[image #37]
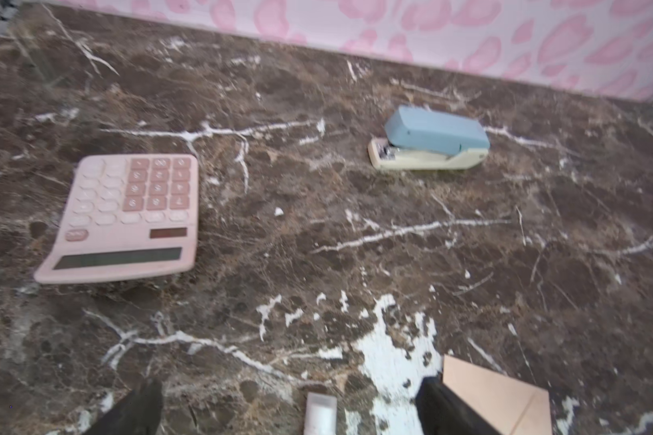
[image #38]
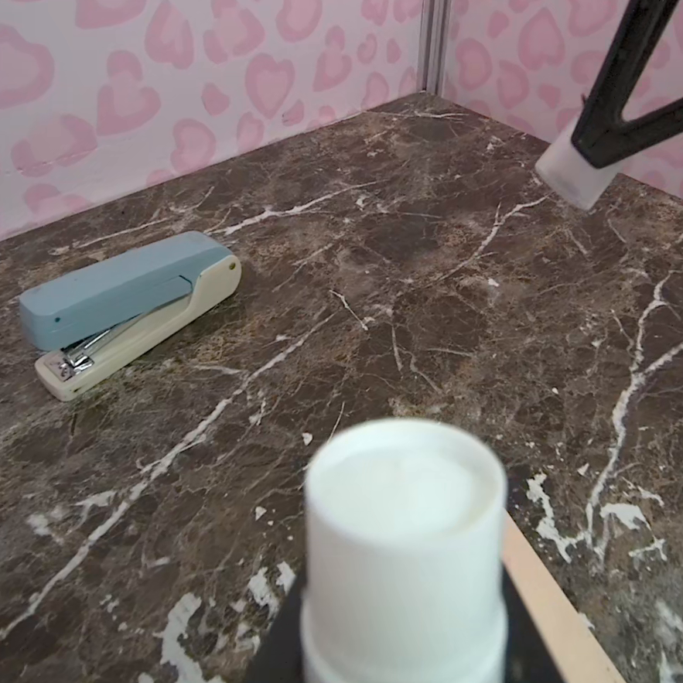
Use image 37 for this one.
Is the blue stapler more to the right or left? right
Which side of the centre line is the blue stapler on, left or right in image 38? left
